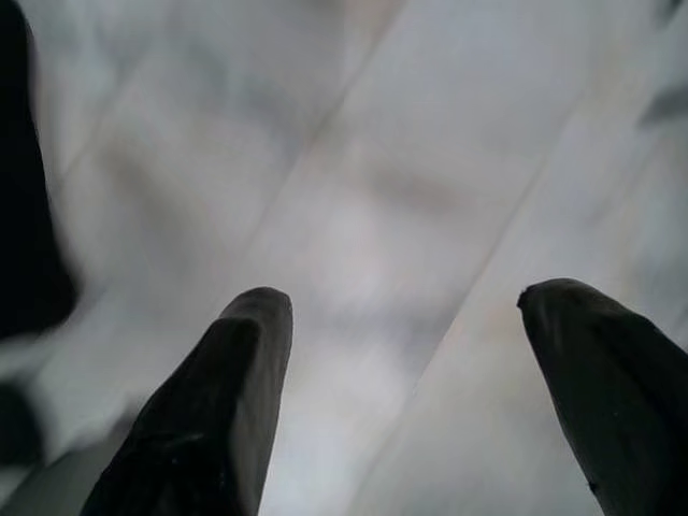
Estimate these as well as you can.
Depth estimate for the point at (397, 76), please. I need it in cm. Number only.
62.9
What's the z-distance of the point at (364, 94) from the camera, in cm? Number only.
62.4
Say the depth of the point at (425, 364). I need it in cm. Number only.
60.8
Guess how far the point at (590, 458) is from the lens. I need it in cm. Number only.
7.4
